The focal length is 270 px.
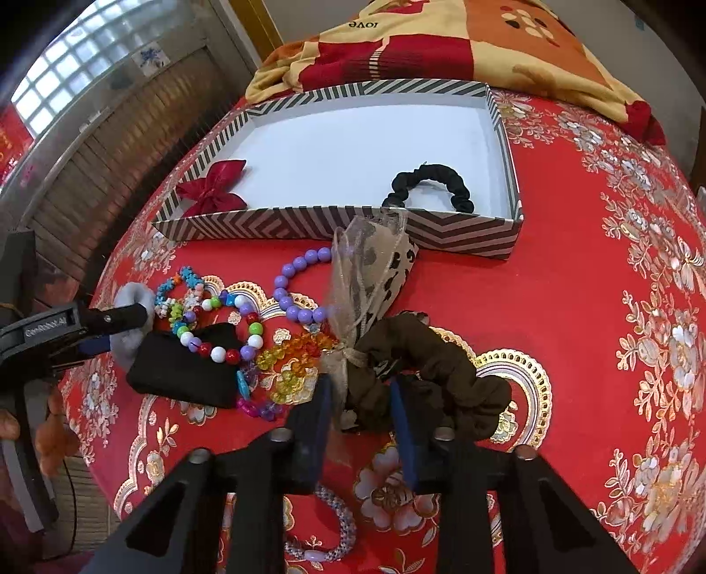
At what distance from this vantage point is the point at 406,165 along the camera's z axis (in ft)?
0.655

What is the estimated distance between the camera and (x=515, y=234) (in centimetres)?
12.3

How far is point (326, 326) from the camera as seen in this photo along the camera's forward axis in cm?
15.4

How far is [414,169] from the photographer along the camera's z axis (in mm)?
195

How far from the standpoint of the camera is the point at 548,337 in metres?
0.124

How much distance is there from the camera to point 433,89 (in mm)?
220

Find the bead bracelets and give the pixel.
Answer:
(220,322)

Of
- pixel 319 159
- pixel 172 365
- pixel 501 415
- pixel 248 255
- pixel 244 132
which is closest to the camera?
pixel 501 415

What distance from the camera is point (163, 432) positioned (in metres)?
0.160

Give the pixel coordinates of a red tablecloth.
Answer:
(595, 309)

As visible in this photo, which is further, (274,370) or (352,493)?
(274,370)

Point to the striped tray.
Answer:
(335,223)

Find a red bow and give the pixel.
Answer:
[212,189]

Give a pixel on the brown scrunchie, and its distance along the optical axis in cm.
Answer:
(433,366), 11.2 cm

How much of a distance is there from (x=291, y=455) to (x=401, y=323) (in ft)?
0.230

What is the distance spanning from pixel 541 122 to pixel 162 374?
0.433 meters

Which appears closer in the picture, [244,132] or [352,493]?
[352,493]

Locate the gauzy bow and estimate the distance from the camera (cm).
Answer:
(366, 282), 11.1 cm

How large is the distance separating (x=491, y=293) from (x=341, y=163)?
0.172 m

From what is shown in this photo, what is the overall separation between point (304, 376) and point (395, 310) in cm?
6.4

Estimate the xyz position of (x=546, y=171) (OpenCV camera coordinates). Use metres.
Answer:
(0.165, -0.123, 0.169)

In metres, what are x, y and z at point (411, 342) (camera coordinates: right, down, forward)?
(0.024, 0.013, 0.115)

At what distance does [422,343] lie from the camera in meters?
0.115
